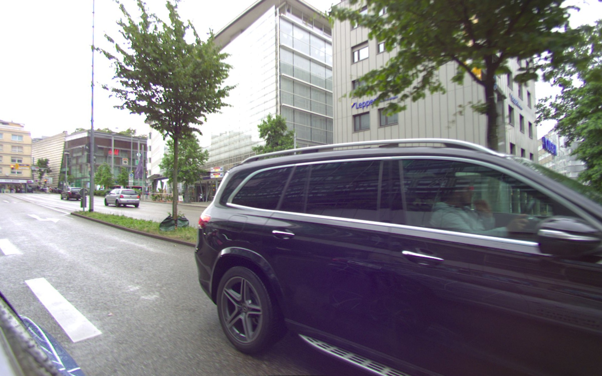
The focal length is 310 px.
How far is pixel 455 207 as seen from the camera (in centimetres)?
293

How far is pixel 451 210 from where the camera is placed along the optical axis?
2.73m

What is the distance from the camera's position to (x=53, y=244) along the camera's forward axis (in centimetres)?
822

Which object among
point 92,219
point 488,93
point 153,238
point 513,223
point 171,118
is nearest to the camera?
point 513,223

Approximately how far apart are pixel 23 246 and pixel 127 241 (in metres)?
2.34

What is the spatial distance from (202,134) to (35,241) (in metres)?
5.59

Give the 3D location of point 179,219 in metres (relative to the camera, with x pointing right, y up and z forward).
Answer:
(-3.77, -1.01, 10.14)

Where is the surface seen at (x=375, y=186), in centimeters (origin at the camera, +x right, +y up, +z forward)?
(55, 0, 219)

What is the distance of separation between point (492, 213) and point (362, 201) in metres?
1.42

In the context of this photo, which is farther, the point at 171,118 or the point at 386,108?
the point at 171,118

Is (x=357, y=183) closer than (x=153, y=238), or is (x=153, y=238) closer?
(x=357, y=183)

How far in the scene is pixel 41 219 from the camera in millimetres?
14395

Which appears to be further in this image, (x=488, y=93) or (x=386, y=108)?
(x=386, y=108)

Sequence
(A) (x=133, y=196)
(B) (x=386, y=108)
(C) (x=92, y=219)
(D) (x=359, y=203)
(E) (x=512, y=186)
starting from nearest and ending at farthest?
(E) (x=512, y=186) → (D) (x=359, y=203) → (B) (x=386, y=108) → (C) (x=92, y=219) → (A) (x=133, y=196)

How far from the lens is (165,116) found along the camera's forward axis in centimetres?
1029

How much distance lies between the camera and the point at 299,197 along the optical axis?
2.72 meters

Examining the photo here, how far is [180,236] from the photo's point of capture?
29.1ft

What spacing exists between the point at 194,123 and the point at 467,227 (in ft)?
31.2

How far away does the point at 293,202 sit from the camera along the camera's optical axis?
2.62 metres

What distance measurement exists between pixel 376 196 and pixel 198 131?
30.8ft

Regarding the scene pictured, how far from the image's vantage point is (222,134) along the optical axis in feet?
153

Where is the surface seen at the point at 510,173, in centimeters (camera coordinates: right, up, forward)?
(116, 7, 170)

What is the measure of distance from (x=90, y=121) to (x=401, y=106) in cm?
1650
